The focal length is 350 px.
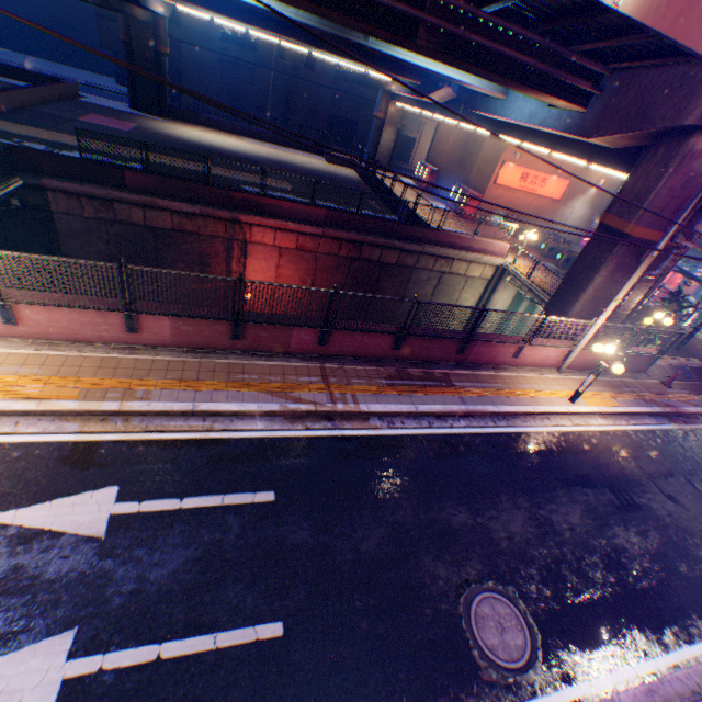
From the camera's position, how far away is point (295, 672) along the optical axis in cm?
488

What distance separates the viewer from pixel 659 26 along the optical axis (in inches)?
347

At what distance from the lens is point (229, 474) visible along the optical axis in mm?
6922

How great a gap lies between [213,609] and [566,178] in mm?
35634

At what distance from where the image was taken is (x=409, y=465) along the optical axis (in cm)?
821

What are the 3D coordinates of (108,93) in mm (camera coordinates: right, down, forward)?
(-24875, -26335, 35938)

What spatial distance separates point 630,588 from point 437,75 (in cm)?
2029

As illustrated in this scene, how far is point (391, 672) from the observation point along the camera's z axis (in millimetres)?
5137

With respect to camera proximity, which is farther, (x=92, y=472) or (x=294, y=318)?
(x=294, y=318)

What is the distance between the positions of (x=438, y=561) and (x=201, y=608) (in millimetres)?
4111

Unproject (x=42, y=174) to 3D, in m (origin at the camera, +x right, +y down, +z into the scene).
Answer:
(-13.00, -7.41, 14.77)

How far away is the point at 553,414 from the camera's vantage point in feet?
36.6

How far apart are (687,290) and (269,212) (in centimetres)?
5776

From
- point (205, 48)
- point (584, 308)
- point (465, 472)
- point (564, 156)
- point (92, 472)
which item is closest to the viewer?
point (92, 472)

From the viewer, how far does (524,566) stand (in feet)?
22.8

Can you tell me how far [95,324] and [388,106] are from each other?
1436 inches

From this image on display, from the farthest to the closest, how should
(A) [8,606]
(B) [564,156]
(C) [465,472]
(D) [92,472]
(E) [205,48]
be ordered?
(E) [205,48]
(B) [564,156]
(C) [465,472]
(D) [92,472]
(A) [8,606]

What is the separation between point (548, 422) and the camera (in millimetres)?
10844

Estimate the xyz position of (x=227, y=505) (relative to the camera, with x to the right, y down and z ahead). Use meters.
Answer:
(-2.27, 2.83, 6.45)

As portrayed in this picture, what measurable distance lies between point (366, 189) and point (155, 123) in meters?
18.1

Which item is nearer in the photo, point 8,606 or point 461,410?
point 8,606

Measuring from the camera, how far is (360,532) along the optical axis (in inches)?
262

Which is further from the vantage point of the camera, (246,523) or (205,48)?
(205,48)
